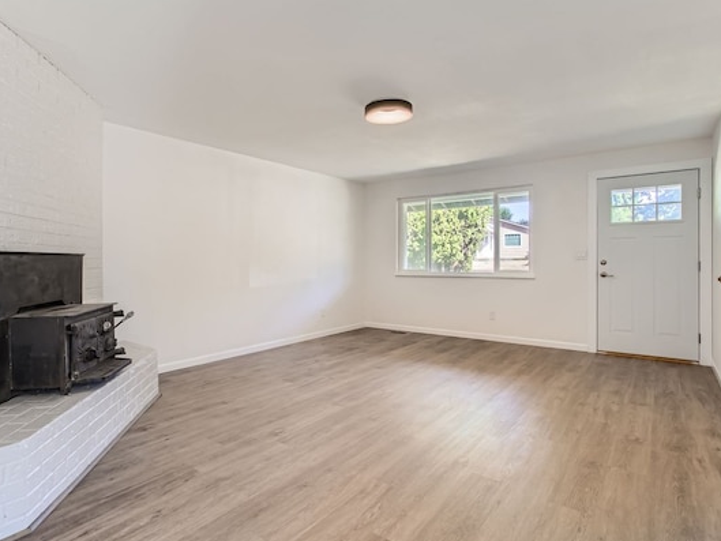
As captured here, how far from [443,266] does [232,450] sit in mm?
4417

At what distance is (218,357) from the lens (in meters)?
4.43

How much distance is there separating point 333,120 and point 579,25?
1.95 metres

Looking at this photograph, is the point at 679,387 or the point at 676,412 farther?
the point at 679,387

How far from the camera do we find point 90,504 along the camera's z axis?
70.8 inches

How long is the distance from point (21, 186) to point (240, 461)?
1983 millimetres

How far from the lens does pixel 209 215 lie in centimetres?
430

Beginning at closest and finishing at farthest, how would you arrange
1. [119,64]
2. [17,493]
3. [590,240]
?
[17,493] → [119,64] → [590,240]

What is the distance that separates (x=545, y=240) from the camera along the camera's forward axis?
17.3 ft

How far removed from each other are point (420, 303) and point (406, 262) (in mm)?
680

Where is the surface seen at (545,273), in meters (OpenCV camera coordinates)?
(2.26, 0.03, 5.29)

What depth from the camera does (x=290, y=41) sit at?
2.28 m

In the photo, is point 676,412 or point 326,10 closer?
point 326,10

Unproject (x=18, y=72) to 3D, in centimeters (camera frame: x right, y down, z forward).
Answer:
(-193, -111, 222)

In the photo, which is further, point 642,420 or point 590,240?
point 590,240

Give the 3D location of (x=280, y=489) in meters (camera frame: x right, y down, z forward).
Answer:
(-0.39, 1.04, 1.98)

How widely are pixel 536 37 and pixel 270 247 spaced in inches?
140

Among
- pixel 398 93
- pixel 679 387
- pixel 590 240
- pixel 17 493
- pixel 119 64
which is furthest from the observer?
pixel 590 240

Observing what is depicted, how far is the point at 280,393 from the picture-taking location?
3390 mm

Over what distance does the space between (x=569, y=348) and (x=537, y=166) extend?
224 cm

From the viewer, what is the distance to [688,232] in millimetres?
4511

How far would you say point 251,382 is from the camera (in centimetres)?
367

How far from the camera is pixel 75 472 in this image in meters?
1.95
